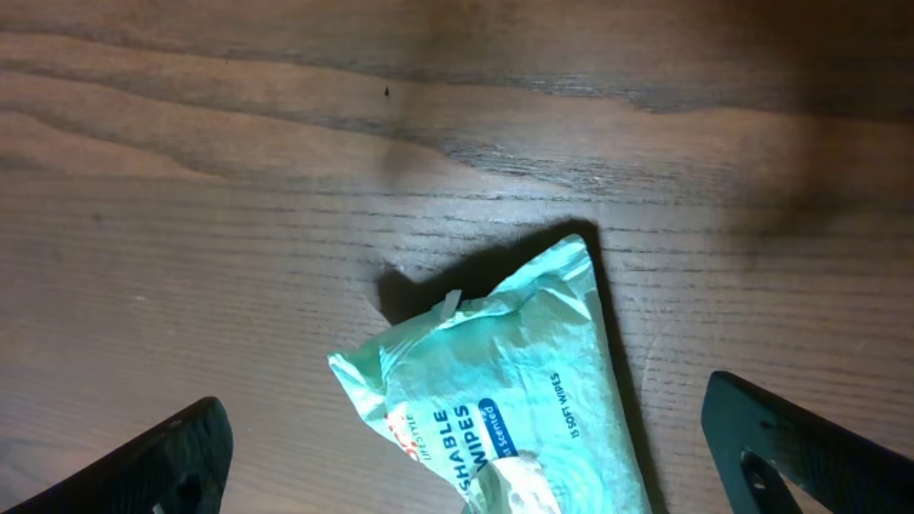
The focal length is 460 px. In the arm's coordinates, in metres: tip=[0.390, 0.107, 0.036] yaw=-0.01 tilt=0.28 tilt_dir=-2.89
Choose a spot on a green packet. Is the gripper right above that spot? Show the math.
Green packet: pixel (480, 384)
Going straight down, the gripper lands at: (479, 346)
Gap right in the picture ≈ 0.001 m
Gap up in the picture ≈ -0.008 m
Picture right, in the arm's axes = (cos(yaw), sin(yaw)) = (cos(-0.01), sin(-0.01)) = (1.000, -0.010)
Picture up, in the arm's axes = (-sin(yaw), cos(yaw)) = (0.010, 1.000)
Move = gap right × picture right + gap up × picture up = 0.001 × (1.000, -0.010) + (-0.008) × (0.010, 1.000) = (0.001, -0.008) m
Target = tip + move = (0.390, 0.107) + (0.001, -0.008) = (0.391, 0.099) m
Distance to move = √(0.001² + (-0.008)²) = 0.008 m
Lined up (within 0.02 m)? 0.008 < 0.02, so yes
